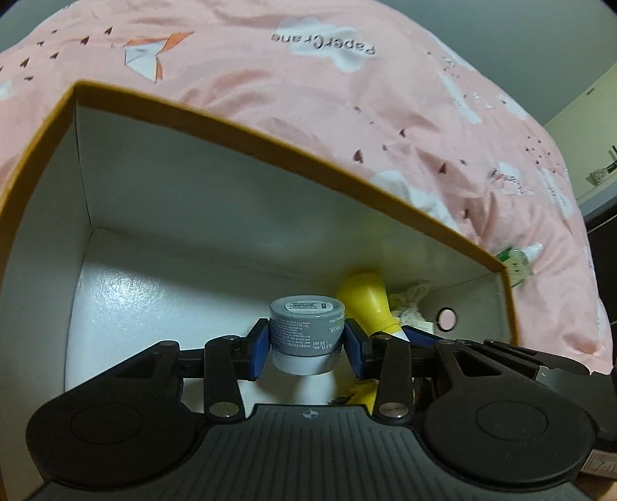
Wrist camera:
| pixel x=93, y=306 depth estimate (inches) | 5.3 |
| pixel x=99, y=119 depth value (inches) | 2.9 |
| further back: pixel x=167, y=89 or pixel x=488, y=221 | pixel x=488, y=221 |
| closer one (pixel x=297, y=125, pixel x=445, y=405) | pixel x=445, y=405 |
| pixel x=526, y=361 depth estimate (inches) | 5.3 |
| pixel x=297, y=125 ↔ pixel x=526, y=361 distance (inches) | 9.9 |
